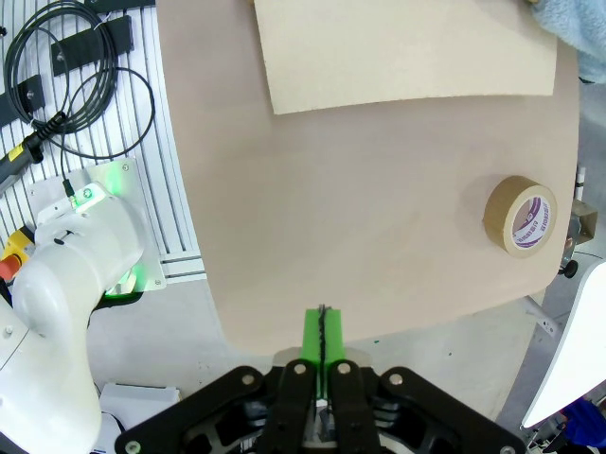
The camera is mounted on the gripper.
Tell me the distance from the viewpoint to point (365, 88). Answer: Approximately 248 millimeters.
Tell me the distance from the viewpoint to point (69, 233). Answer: Approximately 372 millimeters.
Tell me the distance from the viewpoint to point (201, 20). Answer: Approximately 303 millimeters.
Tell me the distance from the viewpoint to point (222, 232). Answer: Approximately 402 millimeters.
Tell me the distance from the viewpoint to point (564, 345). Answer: Approximately 628 millimeters.
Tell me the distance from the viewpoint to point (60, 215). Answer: Approximately 465 millimeters.
